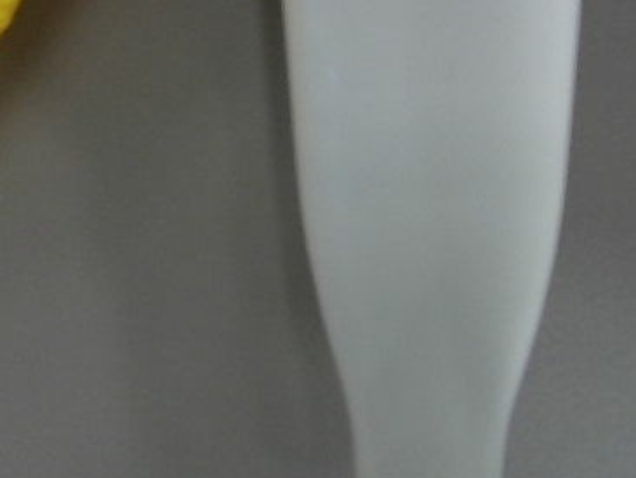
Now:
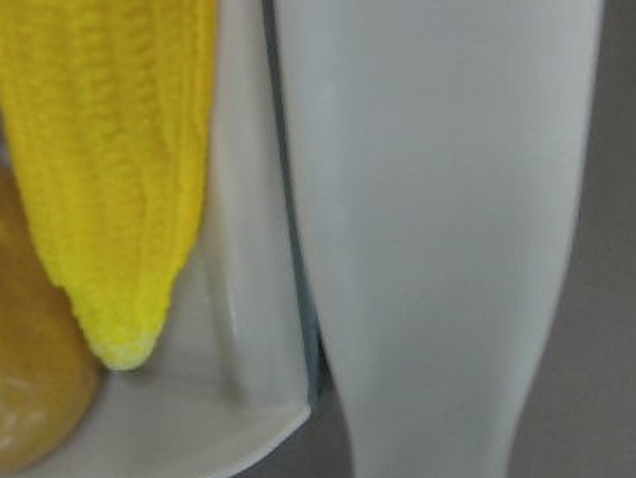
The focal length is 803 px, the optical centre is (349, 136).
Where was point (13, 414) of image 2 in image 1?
out of view
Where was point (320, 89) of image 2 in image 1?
moved
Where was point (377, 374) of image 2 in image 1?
moved
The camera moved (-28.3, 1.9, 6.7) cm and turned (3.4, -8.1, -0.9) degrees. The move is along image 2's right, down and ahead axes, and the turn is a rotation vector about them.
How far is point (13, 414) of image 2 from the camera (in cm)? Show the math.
Match in image 1: out of view, so can't triangulate
Depth by eye ≈ 19.3 cm
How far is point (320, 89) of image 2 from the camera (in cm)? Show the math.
Match in image 1: it moved, so can't triangulate
Depth by eye ≈ 13.2 cm
